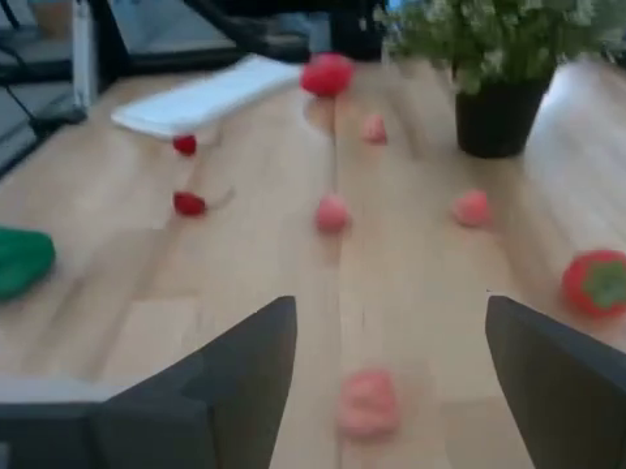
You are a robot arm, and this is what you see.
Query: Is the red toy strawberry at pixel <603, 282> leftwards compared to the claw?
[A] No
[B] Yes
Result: A
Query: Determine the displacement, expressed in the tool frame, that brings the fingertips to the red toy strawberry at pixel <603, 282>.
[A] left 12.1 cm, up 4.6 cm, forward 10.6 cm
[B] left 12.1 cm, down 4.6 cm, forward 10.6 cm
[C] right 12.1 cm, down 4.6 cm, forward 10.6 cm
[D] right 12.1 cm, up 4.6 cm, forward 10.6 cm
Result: C
